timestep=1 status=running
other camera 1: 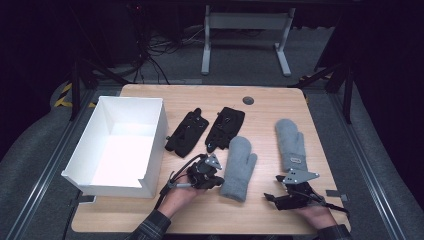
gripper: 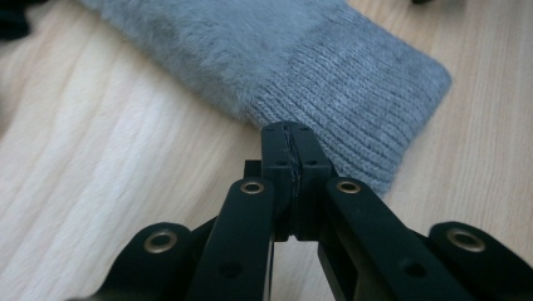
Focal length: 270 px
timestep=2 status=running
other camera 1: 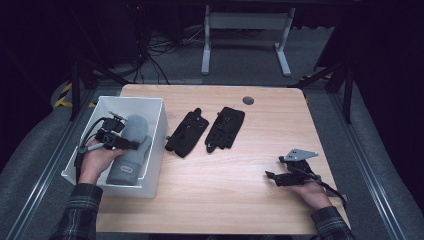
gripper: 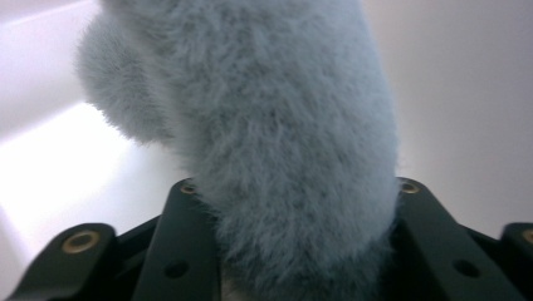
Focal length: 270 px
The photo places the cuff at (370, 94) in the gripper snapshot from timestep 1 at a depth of 12 centimeters.
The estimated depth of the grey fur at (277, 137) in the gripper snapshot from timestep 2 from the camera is 6 centimeters.
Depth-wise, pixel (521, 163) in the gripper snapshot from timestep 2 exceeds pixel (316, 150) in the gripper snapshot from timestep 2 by 15 centimeters.
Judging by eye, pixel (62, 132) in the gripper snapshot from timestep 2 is 14 centimeters from the camera.
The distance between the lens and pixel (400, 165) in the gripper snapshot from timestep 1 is 14 centimeters.
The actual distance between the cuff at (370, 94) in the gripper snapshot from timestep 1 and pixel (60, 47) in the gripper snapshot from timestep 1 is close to 15 centimeters.
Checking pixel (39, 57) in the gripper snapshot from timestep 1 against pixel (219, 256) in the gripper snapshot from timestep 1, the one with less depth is pixel (219, 256) in the gripper snapshot from timestep 1.
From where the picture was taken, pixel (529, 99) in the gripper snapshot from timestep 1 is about 17 centimeters away.
